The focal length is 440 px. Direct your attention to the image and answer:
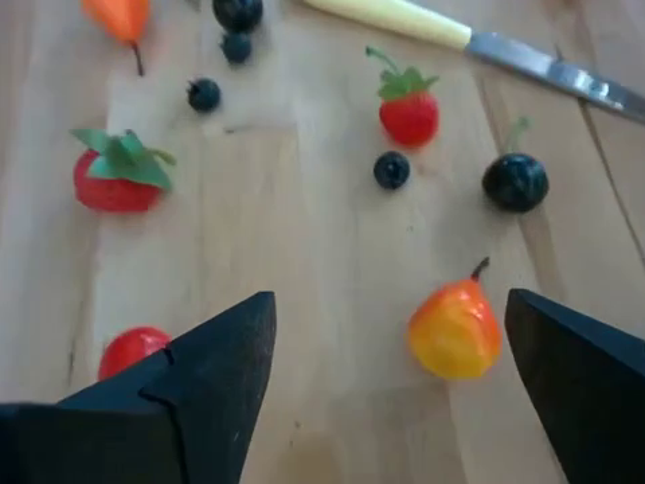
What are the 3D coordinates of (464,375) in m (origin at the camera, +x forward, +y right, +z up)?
(0.137, 0.046, -0.043)

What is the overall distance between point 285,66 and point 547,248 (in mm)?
148

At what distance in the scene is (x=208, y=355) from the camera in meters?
0.072

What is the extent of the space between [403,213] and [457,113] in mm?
57

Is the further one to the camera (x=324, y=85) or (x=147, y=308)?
(x=324, y=85)

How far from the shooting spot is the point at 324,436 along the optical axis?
156 millimetres

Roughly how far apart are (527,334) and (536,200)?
0.085m

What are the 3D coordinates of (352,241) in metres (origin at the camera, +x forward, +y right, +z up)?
(0.181, 0.013, 0.000)

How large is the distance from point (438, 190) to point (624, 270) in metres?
0.080

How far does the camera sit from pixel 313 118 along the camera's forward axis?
0.204 m

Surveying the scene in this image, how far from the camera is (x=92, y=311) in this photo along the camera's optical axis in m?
0.183

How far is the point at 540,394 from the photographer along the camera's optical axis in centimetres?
8.9

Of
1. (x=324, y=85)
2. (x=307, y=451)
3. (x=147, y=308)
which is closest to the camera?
(x=307, y=451)

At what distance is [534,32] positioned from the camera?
20.9cm

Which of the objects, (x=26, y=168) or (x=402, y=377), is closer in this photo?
(x=402, y=377)

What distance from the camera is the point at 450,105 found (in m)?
0.199

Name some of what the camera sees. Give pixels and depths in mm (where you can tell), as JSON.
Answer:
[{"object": "dark berry", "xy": [518, 182], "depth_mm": 161}, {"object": "red berry", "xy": [136, 352]}, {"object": "stem", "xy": [481, 268], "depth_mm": 170}]

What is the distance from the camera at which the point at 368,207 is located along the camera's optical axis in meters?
0.185
